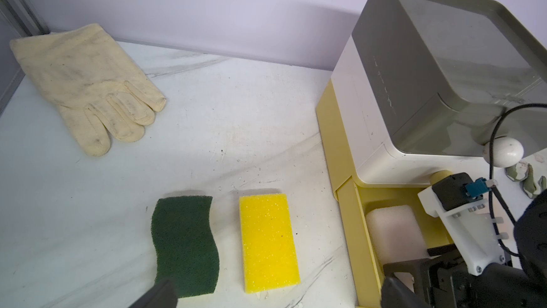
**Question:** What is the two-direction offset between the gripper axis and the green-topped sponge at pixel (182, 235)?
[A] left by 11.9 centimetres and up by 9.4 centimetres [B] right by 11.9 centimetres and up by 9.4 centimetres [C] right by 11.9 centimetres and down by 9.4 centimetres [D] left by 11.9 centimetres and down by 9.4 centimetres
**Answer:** [D]

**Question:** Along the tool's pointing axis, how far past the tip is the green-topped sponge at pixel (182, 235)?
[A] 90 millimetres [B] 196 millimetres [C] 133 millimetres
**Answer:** [C]

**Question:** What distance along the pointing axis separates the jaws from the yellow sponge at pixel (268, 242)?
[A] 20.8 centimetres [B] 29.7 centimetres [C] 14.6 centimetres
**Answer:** [C]

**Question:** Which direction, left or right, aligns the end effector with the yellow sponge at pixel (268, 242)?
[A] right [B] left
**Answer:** [B]

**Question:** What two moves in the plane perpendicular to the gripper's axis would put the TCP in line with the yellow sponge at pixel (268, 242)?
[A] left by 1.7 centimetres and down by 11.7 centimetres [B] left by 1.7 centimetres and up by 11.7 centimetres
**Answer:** [A]

